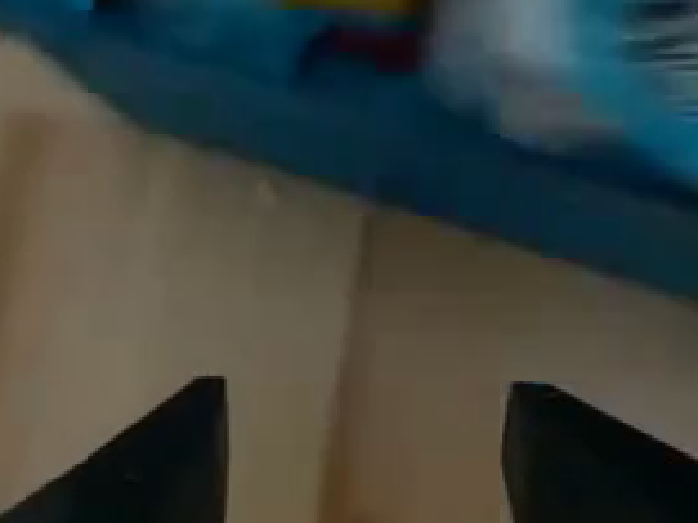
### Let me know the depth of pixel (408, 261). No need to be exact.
0.18 metres

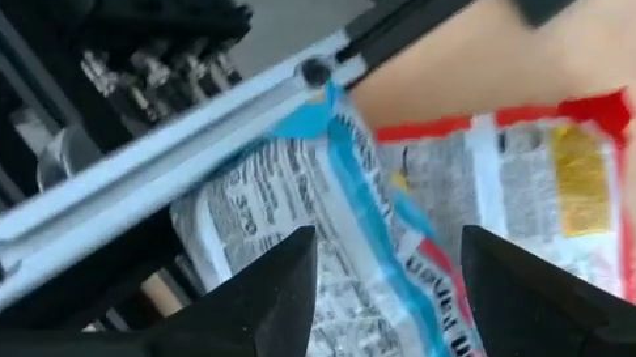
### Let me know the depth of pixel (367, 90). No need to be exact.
0.16 metres

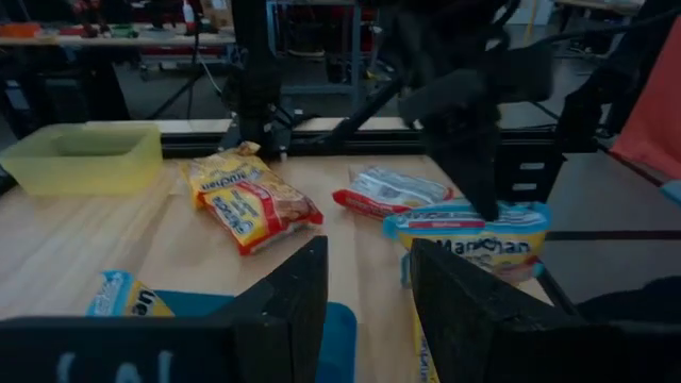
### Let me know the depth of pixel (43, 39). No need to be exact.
2.45 metres

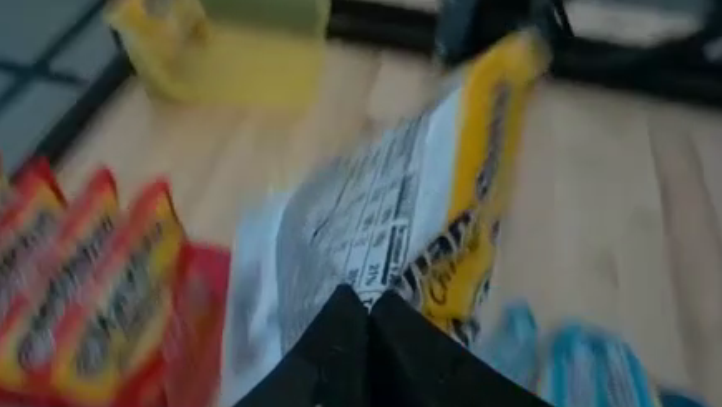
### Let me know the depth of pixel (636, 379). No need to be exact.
0.27 metres

